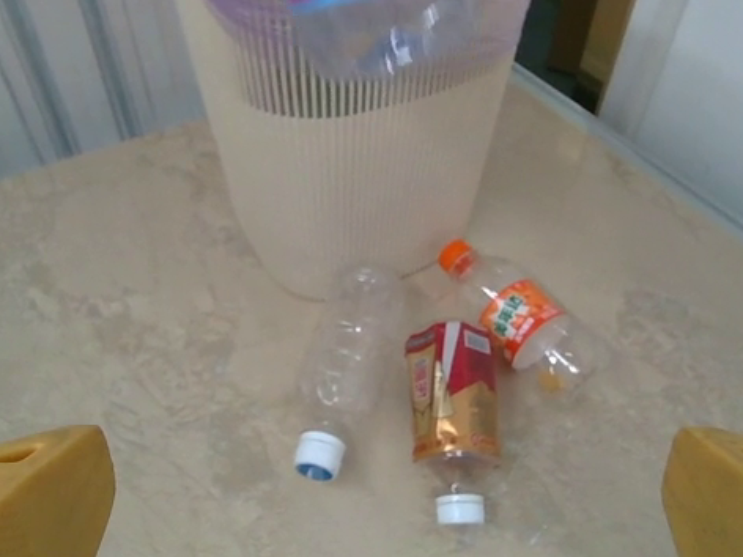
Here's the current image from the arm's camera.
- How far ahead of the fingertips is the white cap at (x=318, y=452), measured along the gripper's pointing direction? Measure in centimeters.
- Approximately 22.3 cm
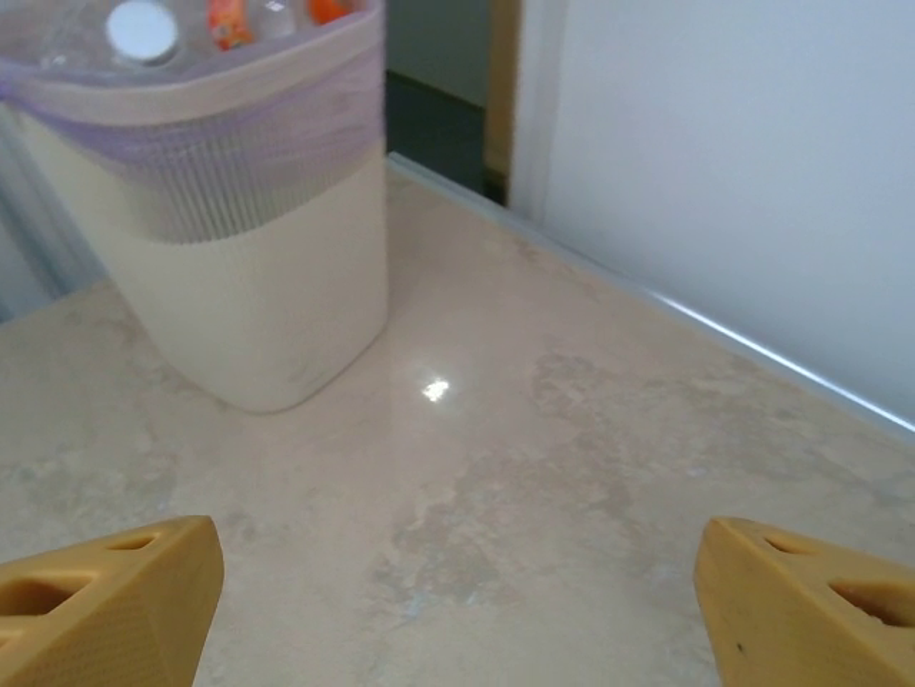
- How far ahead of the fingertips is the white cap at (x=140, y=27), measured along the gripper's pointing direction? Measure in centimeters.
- Approximately 31.1 cm
